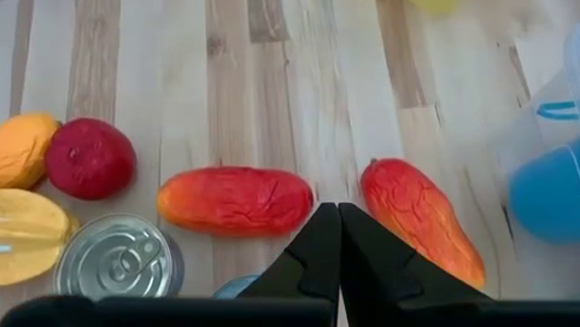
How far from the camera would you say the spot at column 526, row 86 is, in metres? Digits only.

0.368

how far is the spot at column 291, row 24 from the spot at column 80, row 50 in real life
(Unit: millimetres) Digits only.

212

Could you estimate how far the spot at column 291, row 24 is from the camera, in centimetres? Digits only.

39.3

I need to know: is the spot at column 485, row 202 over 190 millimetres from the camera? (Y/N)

Y

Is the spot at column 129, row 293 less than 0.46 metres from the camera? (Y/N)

Y

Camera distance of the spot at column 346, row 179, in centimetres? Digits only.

34.8

